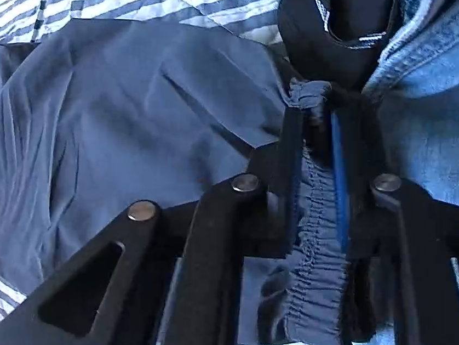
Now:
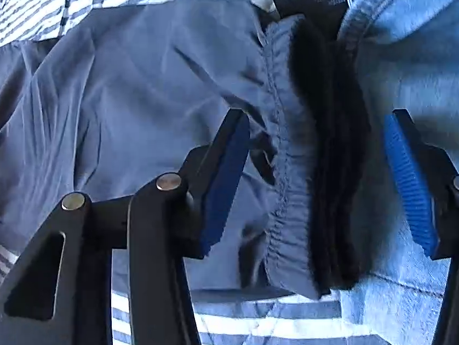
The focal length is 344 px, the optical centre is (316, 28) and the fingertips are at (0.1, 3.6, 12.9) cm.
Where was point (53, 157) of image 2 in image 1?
[26, 176]
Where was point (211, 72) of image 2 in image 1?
[209, 108]
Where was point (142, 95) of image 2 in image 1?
[127, 123]
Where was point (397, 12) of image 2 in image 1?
[432, 71]
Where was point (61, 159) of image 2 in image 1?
[35, 180]
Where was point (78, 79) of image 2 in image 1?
[54, 94]
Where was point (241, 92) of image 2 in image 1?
[247, 136]
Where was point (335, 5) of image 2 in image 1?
[356, 50]
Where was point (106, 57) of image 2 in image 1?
[87, 74]
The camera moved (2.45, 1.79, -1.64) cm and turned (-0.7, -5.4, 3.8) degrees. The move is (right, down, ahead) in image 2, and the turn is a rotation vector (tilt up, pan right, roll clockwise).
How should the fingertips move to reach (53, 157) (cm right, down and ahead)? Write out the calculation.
In image 1: (26, 176)
Lens distortion: too large to triangulate
Estimated depth: about 21.1 cm
Right of the camera: about -22.2 cm
Down from the camera: about 10.9 cm
Offset = (right, down, depth) - fingertips = (-22.2, 10.9, 21.1) - (0.1, 3.6, 12.9) = (-22.3, 7.3, 8.2) cm
Between the fingers? no
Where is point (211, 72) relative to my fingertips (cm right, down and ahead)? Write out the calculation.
In image 1: (209, 108)
Lens distortion: small
Without the rotation = (209, 108) rotated by (0.7, 5.4, -3.8) degrees = (249, 107)
Disparity in x = 249 - 211 = 38 px
Pixels from centre = 249 - 316 = -67 px
Depth = (focal length * move right - pixels from centre * move ahead) / disparity = (344 * 2.45 - (-67) * (-1.64)) / 38 = (842.8 - 109.88) / 38 = 732.92 / 38 = 19.3 cm
Right of the camera: about -6.2 cm
Down from the camera: about 2.6 cm
Offset = (right, down, depth) - fingertips = (-6.2, 2.6, 19.3) - (0.1, 3.6, 12.9) = (-6.3, -1.0, 6.4) cm
Between the fingers? no
